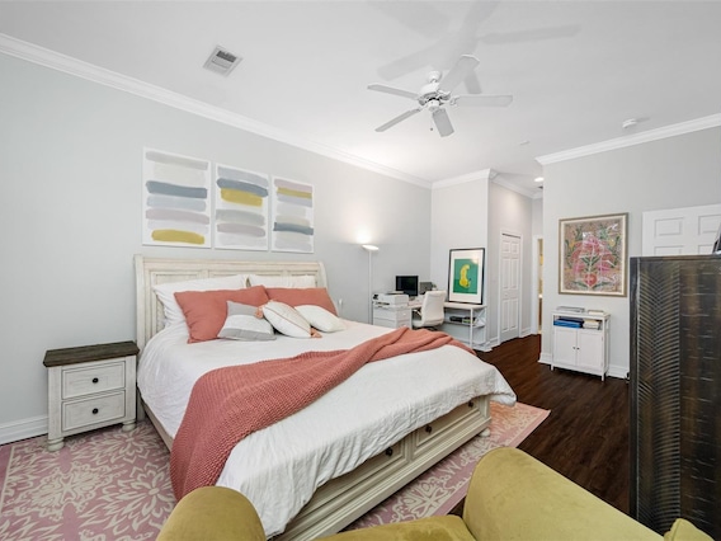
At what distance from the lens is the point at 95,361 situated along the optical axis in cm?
229

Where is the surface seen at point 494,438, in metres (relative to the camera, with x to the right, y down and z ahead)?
(0.99, 1.25, 2.42)

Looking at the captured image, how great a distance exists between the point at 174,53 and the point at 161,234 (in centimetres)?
144

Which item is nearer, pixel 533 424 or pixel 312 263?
pixel 533 424

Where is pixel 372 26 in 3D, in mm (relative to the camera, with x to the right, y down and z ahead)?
(78, -1611, 2148)

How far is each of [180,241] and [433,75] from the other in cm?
258

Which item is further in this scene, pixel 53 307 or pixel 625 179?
pixel 625 179

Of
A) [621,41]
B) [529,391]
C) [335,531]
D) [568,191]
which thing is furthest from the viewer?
[568,191]

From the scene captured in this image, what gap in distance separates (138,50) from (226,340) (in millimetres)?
2249

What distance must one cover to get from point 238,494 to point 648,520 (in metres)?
1.15

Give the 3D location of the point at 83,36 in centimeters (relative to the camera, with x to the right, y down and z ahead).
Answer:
(-192, -162, 224)

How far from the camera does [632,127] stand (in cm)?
358

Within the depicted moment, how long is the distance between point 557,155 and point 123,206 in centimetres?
503

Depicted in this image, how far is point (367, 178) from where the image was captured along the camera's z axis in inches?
187

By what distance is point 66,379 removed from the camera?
2195mm

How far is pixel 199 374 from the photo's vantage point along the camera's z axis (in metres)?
1.74

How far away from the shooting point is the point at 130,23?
7.00ft

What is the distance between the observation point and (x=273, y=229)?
3695mm

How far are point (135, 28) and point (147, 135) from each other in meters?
0.89

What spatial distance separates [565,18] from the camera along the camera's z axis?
6.84 feet

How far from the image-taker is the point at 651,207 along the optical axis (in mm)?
3744

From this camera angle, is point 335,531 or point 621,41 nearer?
point 335,531

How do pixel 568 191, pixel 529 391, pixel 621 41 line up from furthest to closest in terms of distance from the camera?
1. pixel 568 191
2. pixel 529 391
3. pixel 621 41
